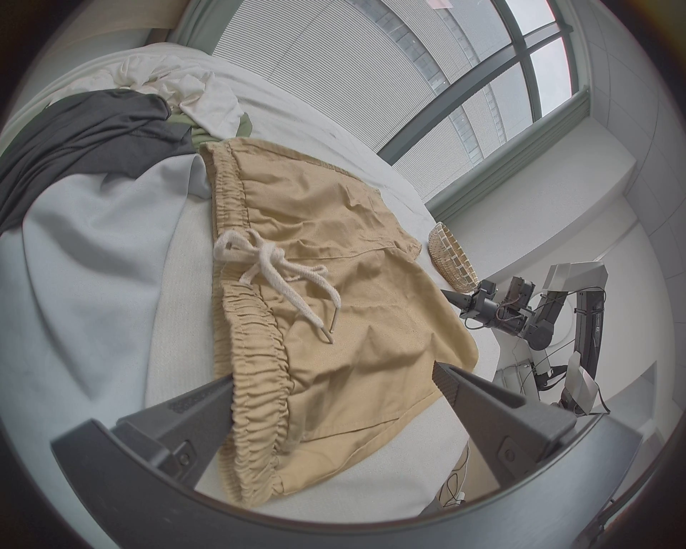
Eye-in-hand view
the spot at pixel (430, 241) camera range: 22.3 in
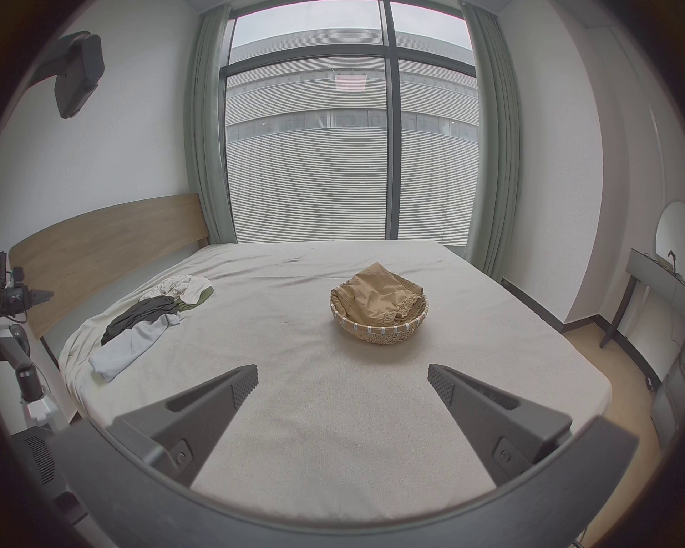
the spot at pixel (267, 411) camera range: 11.2 in
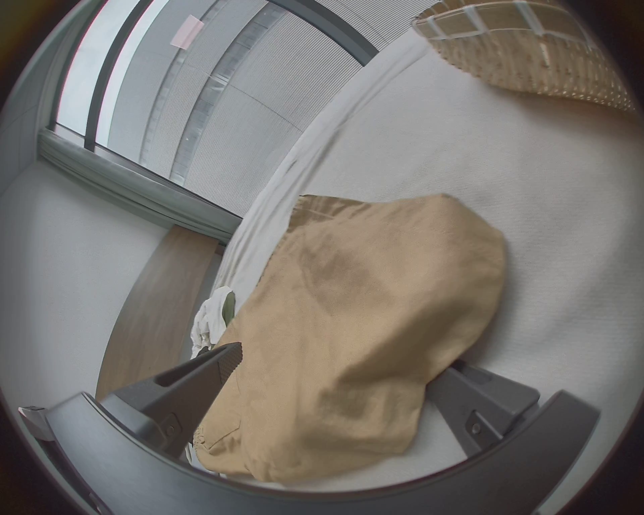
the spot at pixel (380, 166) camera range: 5.9 in
